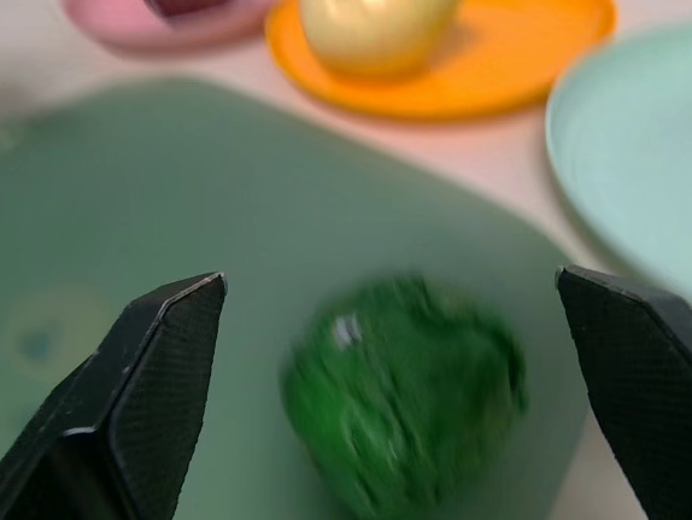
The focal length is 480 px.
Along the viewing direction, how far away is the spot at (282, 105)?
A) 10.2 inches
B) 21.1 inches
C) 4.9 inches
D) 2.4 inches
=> A
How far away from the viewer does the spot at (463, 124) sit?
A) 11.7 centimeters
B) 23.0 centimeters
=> B
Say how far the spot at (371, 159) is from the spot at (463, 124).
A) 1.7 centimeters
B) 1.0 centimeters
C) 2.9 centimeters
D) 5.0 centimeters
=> D
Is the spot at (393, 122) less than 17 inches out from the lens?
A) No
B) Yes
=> B
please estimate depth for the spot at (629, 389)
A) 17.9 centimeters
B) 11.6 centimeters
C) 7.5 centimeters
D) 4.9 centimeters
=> C
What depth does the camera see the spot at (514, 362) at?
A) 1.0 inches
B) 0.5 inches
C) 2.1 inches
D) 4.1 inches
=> D
